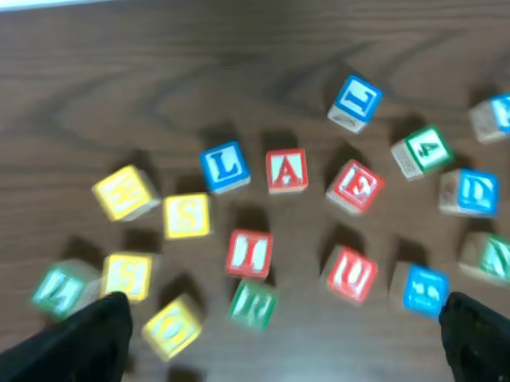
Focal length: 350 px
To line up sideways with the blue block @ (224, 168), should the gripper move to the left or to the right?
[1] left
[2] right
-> 1
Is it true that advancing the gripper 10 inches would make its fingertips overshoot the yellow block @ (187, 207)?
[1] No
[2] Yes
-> 2
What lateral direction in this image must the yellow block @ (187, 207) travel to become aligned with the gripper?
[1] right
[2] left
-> 1
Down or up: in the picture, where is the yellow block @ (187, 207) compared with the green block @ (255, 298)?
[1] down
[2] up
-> 2
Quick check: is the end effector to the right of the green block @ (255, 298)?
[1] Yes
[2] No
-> 1
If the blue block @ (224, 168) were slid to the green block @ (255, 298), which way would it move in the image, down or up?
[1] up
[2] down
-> 2
